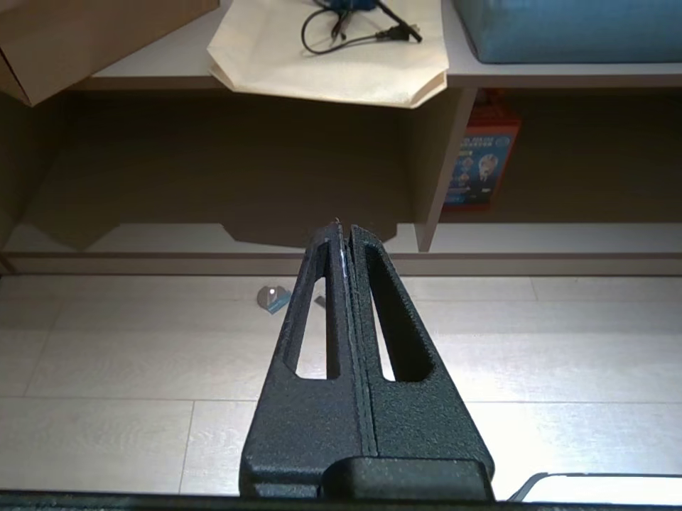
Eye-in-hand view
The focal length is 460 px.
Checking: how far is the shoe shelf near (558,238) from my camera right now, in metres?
It's about 0.901 m away.
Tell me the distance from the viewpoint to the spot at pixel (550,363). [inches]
Roughly 32.5 in from the viewpoint.
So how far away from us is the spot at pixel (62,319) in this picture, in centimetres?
About 82.4 cm.
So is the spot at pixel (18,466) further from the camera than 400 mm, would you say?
Yes.
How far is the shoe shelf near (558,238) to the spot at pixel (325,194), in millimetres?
Straight line: 445 mm.
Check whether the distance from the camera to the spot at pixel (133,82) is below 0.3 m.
No.
